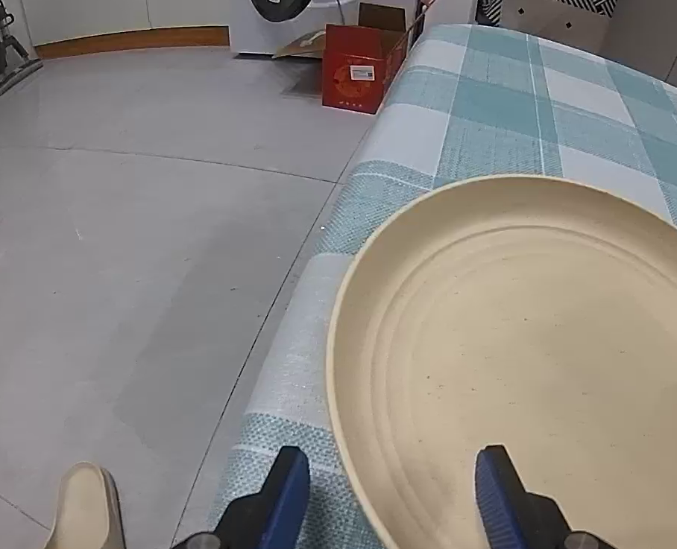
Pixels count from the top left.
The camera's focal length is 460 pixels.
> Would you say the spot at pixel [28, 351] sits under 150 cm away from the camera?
Yes
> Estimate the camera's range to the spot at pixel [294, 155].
104.0 cm from the camera.
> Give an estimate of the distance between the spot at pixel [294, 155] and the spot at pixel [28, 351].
I'd say 70.3 cm.
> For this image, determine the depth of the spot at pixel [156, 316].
The depth is 74.7 cm.
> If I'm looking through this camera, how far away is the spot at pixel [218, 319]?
It's roughly 74.4 cm from the lens.
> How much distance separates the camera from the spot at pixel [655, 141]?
Around 29.5 cm.
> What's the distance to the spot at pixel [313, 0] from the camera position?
The spot at pixel [313, 0] sits about 120.7 cm away.
